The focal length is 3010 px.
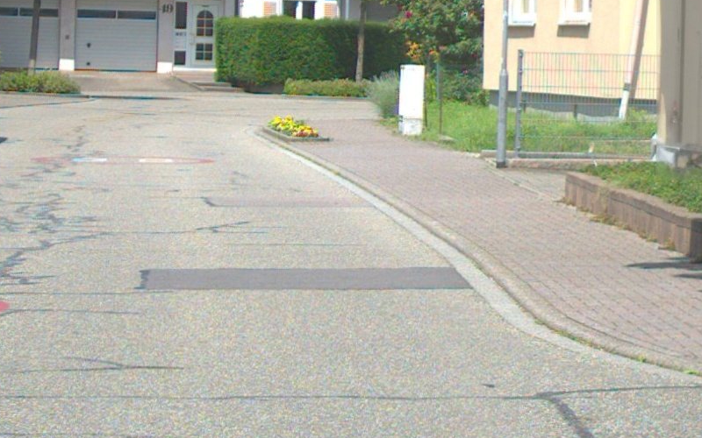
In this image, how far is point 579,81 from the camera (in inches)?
2061

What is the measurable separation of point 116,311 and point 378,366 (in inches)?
127

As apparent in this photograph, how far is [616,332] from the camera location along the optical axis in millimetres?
15891

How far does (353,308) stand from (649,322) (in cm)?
191

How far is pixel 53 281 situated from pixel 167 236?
4588 millimetres

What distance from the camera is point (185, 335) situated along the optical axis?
52.3 feet

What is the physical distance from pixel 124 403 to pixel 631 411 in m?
2.16

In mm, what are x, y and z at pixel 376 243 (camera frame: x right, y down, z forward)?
(189, 190, 23218)

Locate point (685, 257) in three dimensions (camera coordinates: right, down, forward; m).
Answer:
(2.34, 0.26, 21.15)

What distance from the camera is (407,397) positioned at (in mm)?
13199

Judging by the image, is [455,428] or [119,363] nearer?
[455,428]

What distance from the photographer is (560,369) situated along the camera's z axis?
14.3 meters

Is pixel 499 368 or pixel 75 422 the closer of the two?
pixel 75 422

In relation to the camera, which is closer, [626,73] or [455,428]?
[455,428]

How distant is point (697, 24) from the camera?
1920 inches

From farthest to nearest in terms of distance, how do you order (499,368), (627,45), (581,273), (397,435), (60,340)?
1. (627,45)
2. (581,273)
3. (60,340)
4. (499,368)
5. (397,435)

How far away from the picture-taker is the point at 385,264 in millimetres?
20750

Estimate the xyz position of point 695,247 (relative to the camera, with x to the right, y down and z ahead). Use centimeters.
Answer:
(248, 20, 2176)

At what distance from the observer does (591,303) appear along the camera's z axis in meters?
17.6

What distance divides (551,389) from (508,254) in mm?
7858

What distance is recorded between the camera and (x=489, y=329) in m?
16.3

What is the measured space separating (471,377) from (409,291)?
4588 mm

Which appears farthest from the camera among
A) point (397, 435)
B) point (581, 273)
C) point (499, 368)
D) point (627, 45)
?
point (627, 45)
